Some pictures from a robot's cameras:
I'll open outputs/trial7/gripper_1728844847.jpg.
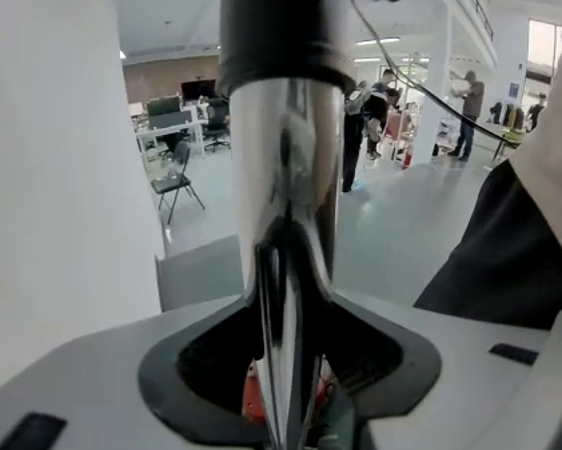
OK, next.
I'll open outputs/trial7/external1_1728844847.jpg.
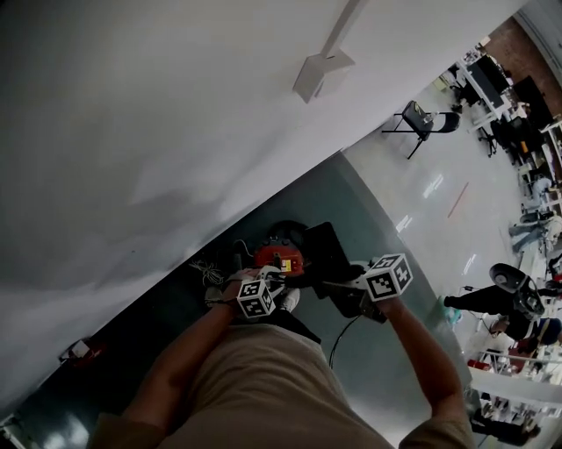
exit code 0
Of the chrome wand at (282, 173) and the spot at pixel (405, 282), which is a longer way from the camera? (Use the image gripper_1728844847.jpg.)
The spot at pixel (405, 282).
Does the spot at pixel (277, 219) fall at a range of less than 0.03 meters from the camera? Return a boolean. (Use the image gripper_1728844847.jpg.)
False
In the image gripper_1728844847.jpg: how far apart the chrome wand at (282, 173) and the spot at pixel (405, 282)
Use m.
1.45 meters.
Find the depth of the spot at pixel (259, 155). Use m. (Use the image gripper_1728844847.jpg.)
0.07 meters.
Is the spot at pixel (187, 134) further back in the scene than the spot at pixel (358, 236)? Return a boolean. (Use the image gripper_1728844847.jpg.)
True
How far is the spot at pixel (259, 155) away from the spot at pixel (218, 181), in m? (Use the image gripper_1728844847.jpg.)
2.90 meters.
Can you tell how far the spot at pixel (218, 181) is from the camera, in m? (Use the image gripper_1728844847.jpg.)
2.76 meters.
